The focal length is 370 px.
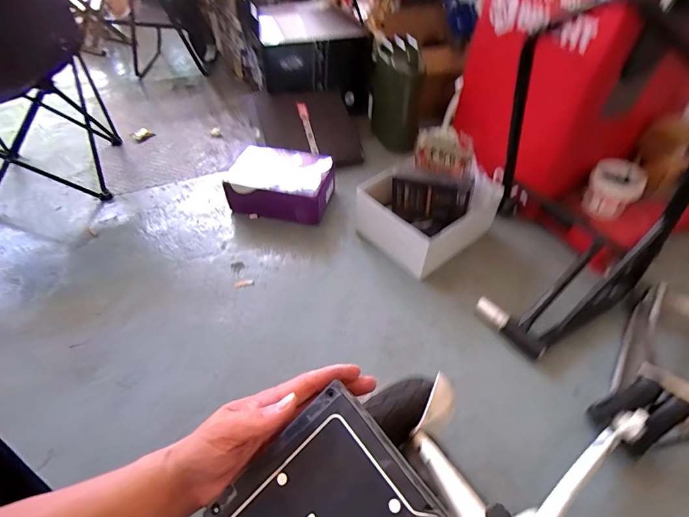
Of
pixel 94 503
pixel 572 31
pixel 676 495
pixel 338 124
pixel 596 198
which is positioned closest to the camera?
pixel 94 503

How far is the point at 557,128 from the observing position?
1067mm

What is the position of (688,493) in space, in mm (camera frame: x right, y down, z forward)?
(640, 438, 696)

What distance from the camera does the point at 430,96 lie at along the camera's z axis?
1429mm

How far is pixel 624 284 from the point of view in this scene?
983 mm

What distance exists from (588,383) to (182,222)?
124.8cm

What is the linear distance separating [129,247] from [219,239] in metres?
0.26

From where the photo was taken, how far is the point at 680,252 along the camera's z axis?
1084mm

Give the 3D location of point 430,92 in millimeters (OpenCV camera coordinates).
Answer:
(327, -628, 1415)

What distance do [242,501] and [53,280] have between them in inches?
42.82

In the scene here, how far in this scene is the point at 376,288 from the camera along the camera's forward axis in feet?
3.41

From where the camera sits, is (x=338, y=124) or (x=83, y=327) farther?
(x=338, y=124)

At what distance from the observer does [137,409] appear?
814mm

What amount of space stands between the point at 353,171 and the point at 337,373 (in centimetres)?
129.0

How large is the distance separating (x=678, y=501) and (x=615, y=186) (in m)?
0.82

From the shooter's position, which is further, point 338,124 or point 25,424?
point 338,124

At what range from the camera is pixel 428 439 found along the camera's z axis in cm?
56.0

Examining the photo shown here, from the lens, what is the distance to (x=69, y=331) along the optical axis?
0.96 meters

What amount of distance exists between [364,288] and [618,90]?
0.86 meters

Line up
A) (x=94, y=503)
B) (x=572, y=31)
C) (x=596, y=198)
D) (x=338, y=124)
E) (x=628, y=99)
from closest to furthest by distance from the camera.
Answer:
1. (x=94, y=503)
2. (x=572, y=31)
3. (x=628, y=99)
4. (x=596, y=198)
5. (x=338, y=124)

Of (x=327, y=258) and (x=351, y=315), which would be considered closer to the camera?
(x=351, y=315)

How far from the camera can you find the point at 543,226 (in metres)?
1.22

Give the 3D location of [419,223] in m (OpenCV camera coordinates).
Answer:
(0.227, -0.105, 1.124)
